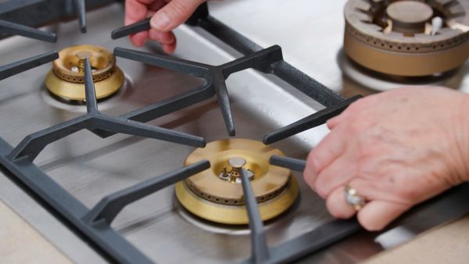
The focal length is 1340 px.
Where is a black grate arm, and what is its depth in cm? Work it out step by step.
Position in the image: (94, 125)
Opposite edges: (19, 142), (201, 137)
Span in the image = √((201 − 19)² + (142 − 137)²) = 182 px
Actual span ≈ 11.5 cm
Depth = focal length × actual span ÷ span in the image = 1340 × 11.5 ÷ 182 = 84.7 cm
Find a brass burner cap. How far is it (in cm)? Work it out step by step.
Position in the image: (227, 190)
Opposite edges: (176, 185), (295, 179)
Span in the image = √((295 − 176)² + (185 − 179)²) = 119 px
Actual span ≈ 7.3 cm
Depth = focal length × actual span ÷ span in the image = 1340 × 7.3 ÷ 119 = 82.2 cm
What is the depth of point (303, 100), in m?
0.942
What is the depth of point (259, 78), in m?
0.968
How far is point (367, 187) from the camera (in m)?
0.795
